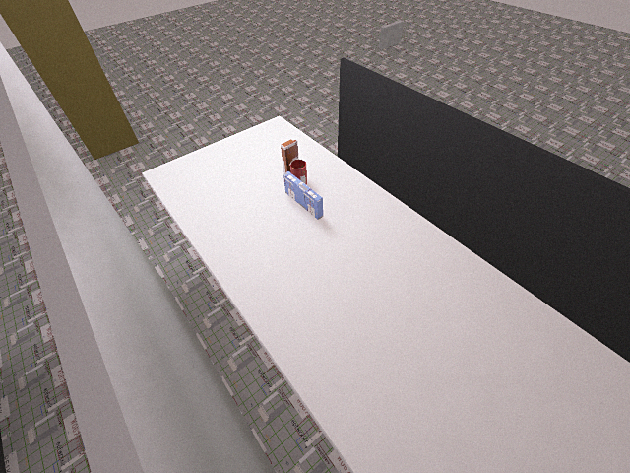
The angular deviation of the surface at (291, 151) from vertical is 1°.
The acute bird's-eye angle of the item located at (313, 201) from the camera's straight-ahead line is 38°.
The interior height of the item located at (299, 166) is 71 mm.
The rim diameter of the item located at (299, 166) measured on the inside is 46 mm.
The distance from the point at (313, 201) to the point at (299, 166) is 178 mm.
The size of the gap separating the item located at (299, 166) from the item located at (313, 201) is 17 mm.
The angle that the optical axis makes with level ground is 49°.
